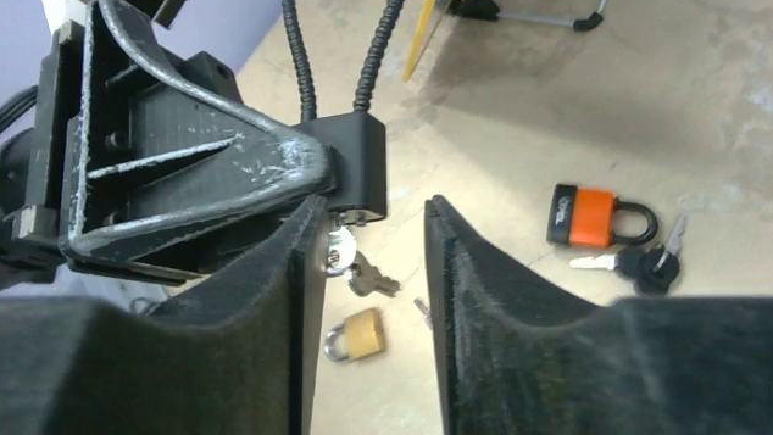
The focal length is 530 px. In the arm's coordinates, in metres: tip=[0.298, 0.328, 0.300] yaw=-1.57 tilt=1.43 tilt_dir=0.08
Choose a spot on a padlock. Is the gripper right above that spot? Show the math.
Padlock: pixel (585, 208)
Where the gripper would land: (376, 205)
Error right in the image: about 0.018 m
Error up in the image: about 0.092 m
Image right, in the arm's axes = (cos(yaw), sin(yaw)) = (cos(-1.57), sin(-1.57)) = (0.001, -1.000)
Image up, in the arm's axes = (-sin(yaw), cos(yaw)) = (1.000, 0.001)
Move = error right * image right + error up * image up = 0.018 * (0.001, -1.000) + 0.092 * (1.000, 0.001) = (0.092, -0.018) m
Goal = tip + move = (0.298, 0.328) + (0.092, -0.018) = (0.390, 0.310) m
Distance to move = sqrt(0.092^2 + (-0.018)^2) = 0.094 m
Lined up (within 0.02 m)? 0.094 >= 0.02, so no
